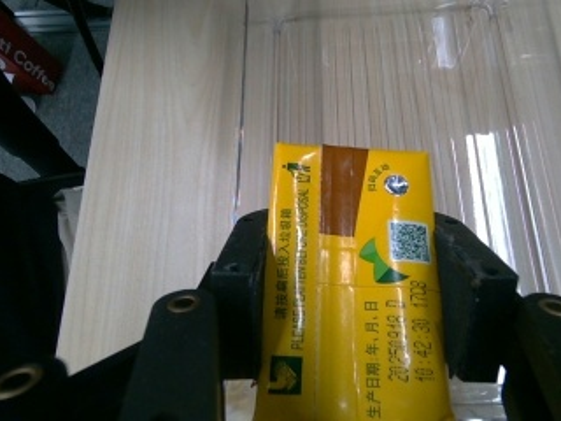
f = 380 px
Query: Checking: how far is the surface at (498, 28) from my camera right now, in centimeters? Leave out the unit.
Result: 25.0
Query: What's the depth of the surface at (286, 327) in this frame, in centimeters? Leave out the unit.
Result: 6.9
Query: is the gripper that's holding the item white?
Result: No, the gripper is black.
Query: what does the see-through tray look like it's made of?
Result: Clear plastic
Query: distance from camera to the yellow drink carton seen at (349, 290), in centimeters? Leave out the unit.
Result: 7.0
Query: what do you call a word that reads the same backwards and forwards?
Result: A palindrome
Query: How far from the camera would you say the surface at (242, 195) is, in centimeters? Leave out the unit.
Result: 23.8
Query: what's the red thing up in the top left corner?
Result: It's a red package or box with white lettering that includes the word "Coffee".
